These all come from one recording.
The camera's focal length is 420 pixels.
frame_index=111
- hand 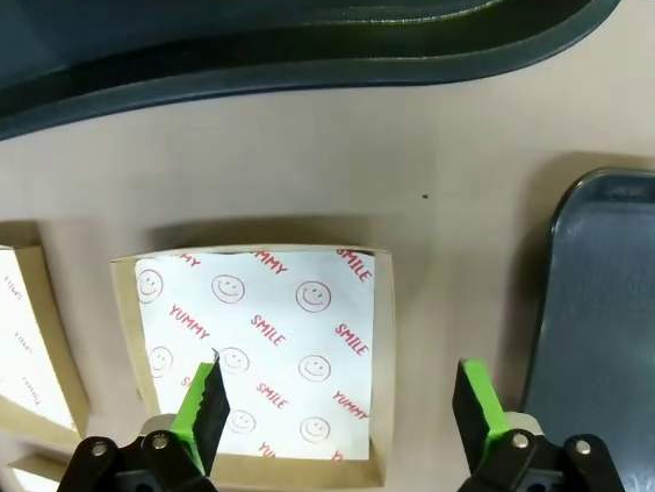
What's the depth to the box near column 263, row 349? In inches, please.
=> 8.8
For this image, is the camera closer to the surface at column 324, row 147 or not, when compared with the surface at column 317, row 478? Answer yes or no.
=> Yes
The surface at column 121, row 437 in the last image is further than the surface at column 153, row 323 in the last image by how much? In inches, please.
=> 1.6
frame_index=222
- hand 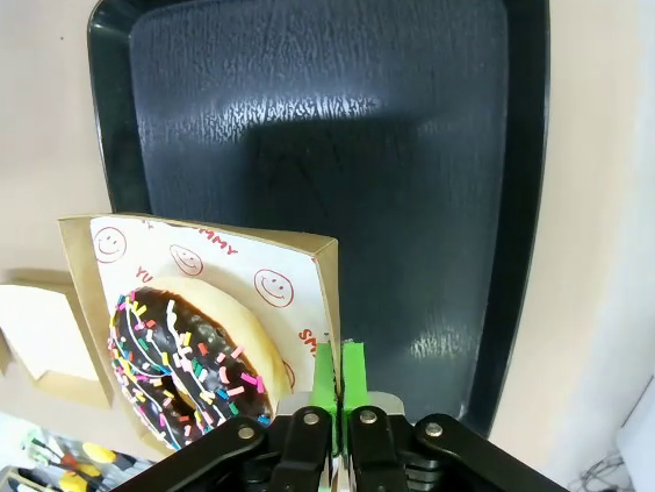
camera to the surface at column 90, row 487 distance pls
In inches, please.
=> 29.2
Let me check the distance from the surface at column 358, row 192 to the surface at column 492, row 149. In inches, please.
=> 3.6
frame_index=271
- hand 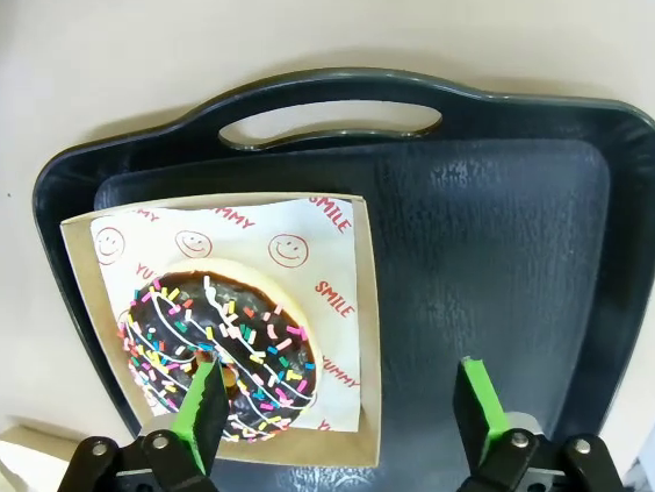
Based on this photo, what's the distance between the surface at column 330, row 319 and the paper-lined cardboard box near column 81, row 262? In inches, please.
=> 4.5
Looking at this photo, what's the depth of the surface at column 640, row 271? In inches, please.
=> 6.1
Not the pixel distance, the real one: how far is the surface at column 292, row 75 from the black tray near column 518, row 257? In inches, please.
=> 5.0
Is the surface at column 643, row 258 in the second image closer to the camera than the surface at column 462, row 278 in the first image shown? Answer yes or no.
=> No
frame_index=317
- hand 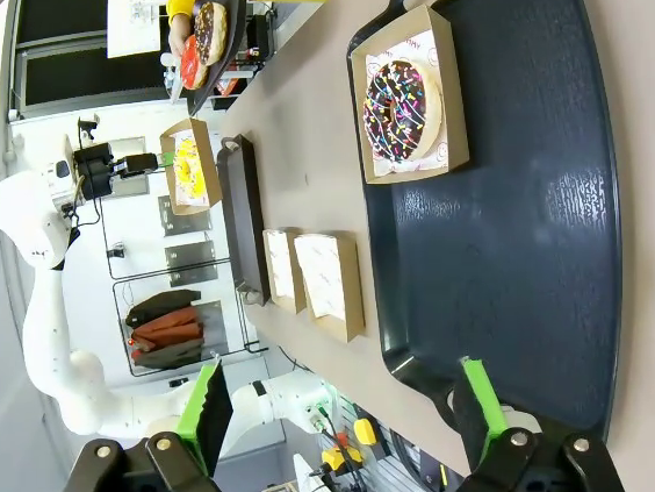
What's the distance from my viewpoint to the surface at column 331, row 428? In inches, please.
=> 41.0
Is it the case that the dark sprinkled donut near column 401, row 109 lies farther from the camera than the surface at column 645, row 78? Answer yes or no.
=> Yes
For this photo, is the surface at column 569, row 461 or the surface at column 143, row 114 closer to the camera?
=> surface at column 569, row 461
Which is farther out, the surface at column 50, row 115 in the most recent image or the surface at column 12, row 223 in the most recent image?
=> surface at column 50, row 115 in the most recent image
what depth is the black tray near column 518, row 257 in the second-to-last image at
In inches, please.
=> 7.1
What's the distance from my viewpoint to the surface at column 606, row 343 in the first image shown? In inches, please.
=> 8.1
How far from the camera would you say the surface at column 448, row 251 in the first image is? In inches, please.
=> 7.9
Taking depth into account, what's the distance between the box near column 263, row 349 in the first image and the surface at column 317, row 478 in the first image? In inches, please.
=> 3.5
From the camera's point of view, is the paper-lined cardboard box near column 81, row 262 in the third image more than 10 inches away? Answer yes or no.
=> No
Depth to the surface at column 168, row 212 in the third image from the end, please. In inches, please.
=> 11.7
